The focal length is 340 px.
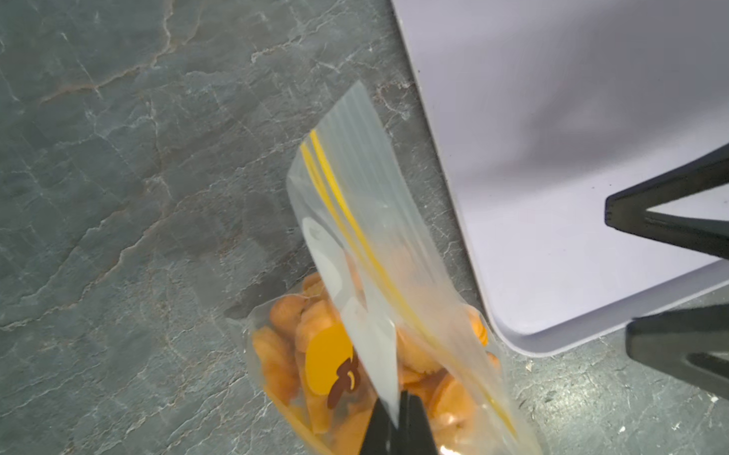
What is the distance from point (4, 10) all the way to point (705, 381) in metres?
0.375

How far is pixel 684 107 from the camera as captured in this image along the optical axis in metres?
0.216

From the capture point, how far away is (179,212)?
8.29 inches

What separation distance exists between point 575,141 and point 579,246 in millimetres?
67

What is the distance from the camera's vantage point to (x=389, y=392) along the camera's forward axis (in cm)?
8.7

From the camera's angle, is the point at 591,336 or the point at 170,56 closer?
the point at 591,336

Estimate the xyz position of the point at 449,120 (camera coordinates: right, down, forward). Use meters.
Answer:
(0.056, -0.066, 0.215)

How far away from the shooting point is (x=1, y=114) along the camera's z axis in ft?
0.693

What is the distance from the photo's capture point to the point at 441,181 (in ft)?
0.702

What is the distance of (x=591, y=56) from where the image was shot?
8.56 inches

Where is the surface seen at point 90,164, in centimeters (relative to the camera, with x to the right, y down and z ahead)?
(-15.8, -3.4, 21.1)

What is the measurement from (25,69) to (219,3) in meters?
0.115

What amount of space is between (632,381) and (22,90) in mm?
412

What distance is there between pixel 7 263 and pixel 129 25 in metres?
0.146

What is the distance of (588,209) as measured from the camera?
21.2 centimetres

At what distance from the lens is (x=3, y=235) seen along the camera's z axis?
8.19 inches

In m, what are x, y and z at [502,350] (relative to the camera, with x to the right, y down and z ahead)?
(0.089, 0.074, 0.208)

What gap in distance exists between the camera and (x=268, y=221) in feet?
0.693

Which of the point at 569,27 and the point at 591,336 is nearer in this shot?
the point at 591,336

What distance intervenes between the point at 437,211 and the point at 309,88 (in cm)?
10.9
